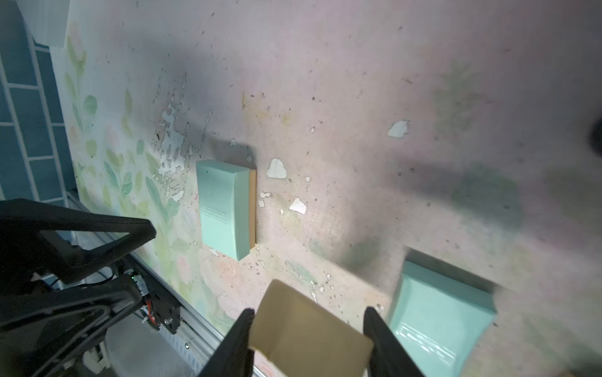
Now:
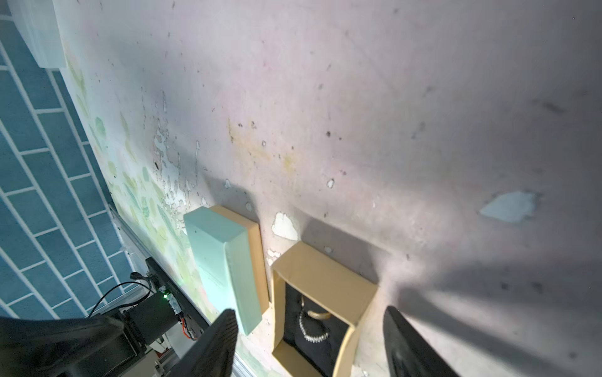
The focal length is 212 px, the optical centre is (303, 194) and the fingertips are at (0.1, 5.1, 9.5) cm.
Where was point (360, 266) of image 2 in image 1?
[327, 185]
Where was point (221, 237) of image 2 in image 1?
[231, 170]
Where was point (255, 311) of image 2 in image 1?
[246, 243]
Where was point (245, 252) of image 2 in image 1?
[246, 187]
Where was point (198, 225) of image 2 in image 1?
[210, 165]
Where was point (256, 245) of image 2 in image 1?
[252, 188]
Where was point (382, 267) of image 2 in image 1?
[341, 181]
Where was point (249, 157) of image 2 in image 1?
[255, 119]
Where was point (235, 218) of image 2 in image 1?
[238, 166]
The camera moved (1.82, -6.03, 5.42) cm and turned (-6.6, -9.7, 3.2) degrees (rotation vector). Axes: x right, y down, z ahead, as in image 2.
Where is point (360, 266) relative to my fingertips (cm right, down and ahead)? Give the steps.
Same point in image 1: (327, 185)
Lens distortion: small
With the camera's turn undone = (327, 185) rotated by (6.6, 9.7, -3.2) degrees = (364, 157)
Disparity in y = 157 - 266 = -109 px
Pixels from centre = 157 - 194 = -37 px
Depth = (focal length * move down - pixels from centre * move ahead) / disparity = (212 * (-6.03) - (-37) * 5.42) / (-109) = (-1278.36 - (-200.54)) / (-109) = -1077.82 / (-109) = 9.9 cm
Right of the camera: about 2.6 cm
Down from the camera: about 3.1 cm
From the fingertips = (right, down, depth) - fingertips = (2.6, 3.1, 9.9) - (0.1, 5.1, 9.5) = (2.5, -2.0, 0.4) cm
If I closed now, would that point be between the fingertips? maybe
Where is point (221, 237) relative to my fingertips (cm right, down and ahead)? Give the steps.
Same point in image 1: (231, 170)
Lens distortion: small
With the camera's turn undone = (231, 170) rotated by (6.6, 9.7, -3.2) degrees = (266, 149)
Disparity in y = 149 - 237 = -88 px
Pixels from centre = 149 - 194 = -45 px
Depth = (focal length * move down - pixels from centre * move ahead) / disparity = (212 * (-6.03) - (-45) * 5.42) / (-88) = (-1278.36 - (-243.9)) / (-88) = -1034.46 / (-88) = 11.8 cm
Right of the camera: about -4.6 cm
Down from the camera: about 2.2 cm
From the fingertips = (right, down, depth) - fingertips = (-4.6, 2.2, 11.8) - (0.1, 5.1, 9.5) = (-4.7, -2.9, 2.3) cm
If I closed now, would that point be between the fingertips? no
